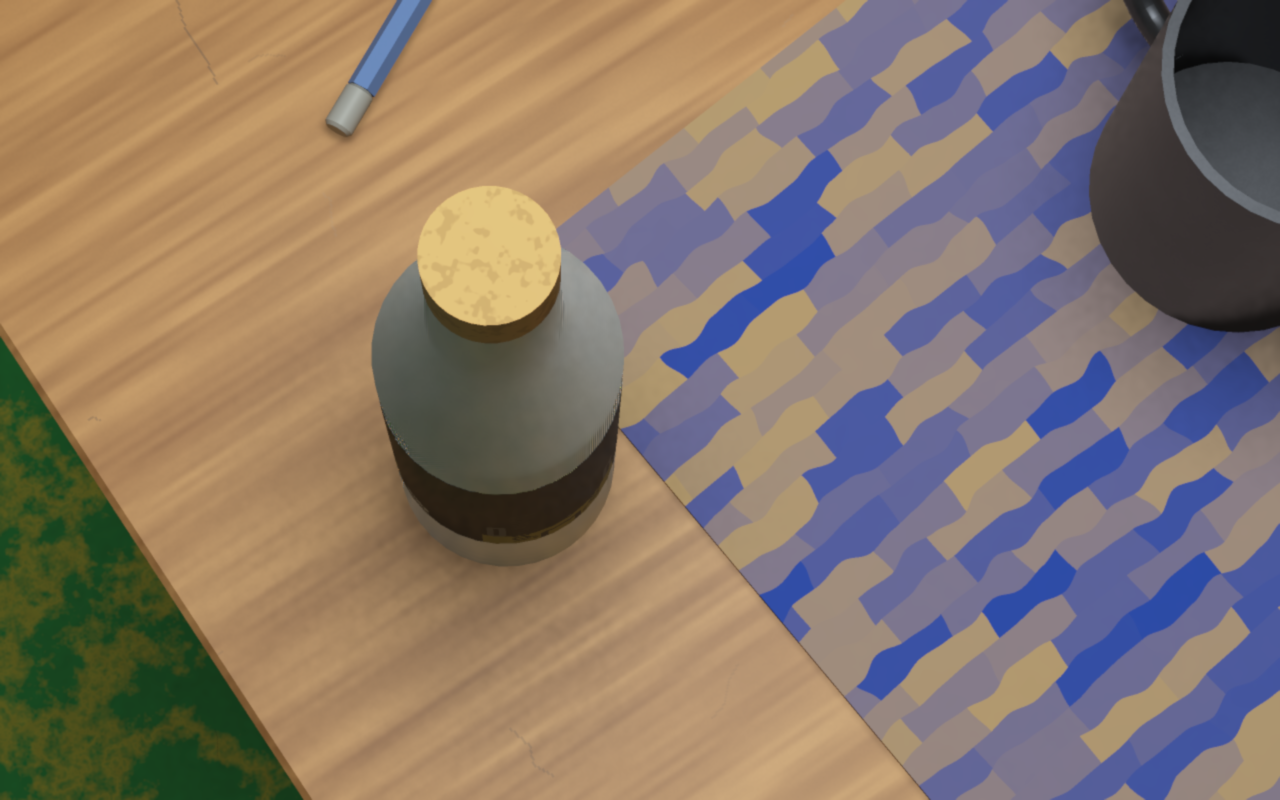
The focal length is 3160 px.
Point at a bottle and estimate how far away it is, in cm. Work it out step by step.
Position in the image: (500, 381)
Endpoints: (374, 376), (622, 376)
Span in pixels = 622 - 374 = 248 px
True span ~ 5.8 cm
Depth = focal length * true span / span in pixels = 3160 * 5.8 / 248 = 73.9 cm
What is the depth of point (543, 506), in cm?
79.5
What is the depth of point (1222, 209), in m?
0.798
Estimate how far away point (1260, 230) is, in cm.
79.7
